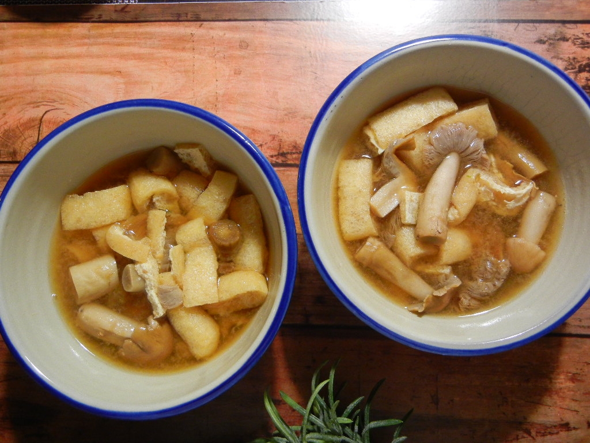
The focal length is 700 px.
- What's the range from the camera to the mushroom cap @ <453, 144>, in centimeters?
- 27.8 centimeters
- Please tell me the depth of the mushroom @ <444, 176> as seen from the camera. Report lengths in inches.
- 11.0 inches
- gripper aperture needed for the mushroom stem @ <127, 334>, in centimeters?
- 1.5 centimeters
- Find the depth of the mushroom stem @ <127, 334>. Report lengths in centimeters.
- 28.3 centimeters
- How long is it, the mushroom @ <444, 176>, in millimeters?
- 49 millimeters
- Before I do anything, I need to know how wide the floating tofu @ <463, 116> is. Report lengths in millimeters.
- 18 millimeters
